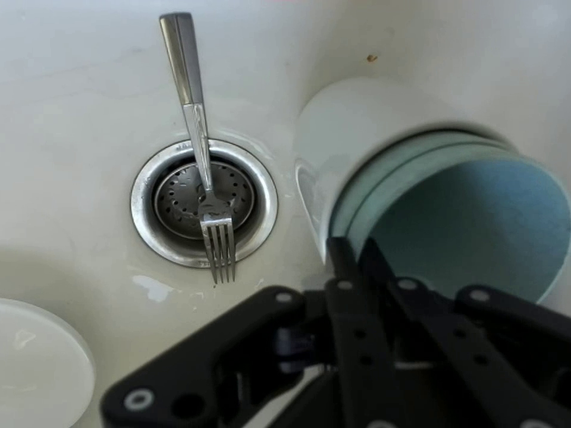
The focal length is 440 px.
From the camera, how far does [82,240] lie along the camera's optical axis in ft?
1.065

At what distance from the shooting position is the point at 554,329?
0.107m

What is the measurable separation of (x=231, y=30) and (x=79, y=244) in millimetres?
192

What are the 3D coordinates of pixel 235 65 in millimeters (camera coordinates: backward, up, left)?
(-284, 97, 33)

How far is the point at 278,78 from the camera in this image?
11.52 inches

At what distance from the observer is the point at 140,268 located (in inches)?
13.62

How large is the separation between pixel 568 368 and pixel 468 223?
0.422 feet

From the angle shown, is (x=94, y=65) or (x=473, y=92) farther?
(x=473, y=92)

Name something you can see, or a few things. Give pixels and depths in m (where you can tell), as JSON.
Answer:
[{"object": "fork", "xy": [194, 125], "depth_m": 0.298}, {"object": "white mug", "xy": [349, 131]}, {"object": "grey-teal cup", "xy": [492, 220], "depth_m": 0.211}]

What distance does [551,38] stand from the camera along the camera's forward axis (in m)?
0.306

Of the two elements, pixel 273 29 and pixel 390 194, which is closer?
pixel 390 194

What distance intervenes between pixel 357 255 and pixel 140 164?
20.5 cm

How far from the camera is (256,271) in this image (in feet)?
1.201

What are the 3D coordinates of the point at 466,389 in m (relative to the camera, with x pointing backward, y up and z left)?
(-0.082, -0.033, -0.034)

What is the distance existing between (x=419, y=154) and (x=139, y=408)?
0.440 feet

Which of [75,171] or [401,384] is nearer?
[401,384]

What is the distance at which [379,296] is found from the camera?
135 millimetres

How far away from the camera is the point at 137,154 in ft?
0.991
